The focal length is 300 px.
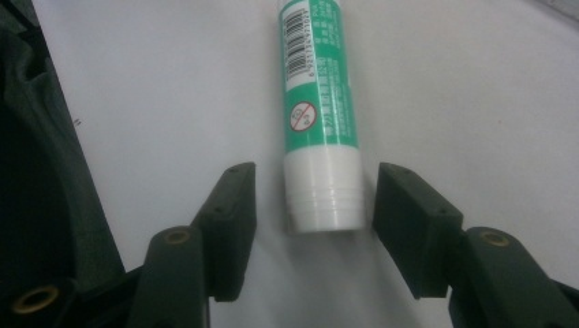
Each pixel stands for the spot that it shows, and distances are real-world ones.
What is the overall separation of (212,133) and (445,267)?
0.094m

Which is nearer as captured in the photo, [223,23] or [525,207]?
[525,207]

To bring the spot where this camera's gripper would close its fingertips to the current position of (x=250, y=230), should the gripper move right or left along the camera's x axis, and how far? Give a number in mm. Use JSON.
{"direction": "left", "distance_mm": 20}

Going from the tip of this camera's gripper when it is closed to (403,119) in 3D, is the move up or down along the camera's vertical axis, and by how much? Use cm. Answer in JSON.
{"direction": "up", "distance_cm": 2.5}

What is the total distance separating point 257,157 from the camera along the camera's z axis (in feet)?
0.390

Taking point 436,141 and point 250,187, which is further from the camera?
point 436,141

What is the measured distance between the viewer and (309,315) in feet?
0.341

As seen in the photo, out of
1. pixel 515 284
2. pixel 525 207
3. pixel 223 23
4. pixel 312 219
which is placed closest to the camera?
pixel 515 284

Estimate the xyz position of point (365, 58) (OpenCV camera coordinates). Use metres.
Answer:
(0.033, -0.046, 0.128)

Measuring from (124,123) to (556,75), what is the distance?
0.595 ft

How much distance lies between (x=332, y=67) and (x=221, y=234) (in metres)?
0.067

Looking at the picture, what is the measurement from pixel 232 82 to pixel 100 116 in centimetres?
5.8

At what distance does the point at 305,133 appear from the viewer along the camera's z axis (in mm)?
96

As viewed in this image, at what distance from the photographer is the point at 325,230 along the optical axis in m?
0.088

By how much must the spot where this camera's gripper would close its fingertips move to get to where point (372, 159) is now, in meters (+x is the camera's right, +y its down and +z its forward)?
(0.024, -0.008, 0.005)

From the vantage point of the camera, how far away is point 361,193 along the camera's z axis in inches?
3.67

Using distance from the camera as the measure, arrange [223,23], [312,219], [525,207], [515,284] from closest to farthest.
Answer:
[515,284]
[312,219]
[525,207]
[223,23]

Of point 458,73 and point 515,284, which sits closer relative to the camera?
point 515,284

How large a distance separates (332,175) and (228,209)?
0.035 m

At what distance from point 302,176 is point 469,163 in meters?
0.069

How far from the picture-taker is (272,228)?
11.2 centimetres

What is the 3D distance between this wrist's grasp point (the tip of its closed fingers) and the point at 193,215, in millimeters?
48

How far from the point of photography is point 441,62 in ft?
0.413

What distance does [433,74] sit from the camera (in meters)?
0.125

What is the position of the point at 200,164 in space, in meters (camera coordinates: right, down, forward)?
(-0.036, 0.000, 0.119)

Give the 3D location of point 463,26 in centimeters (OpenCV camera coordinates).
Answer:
(7.7, -6.1, 13.0)

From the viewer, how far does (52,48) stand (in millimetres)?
135
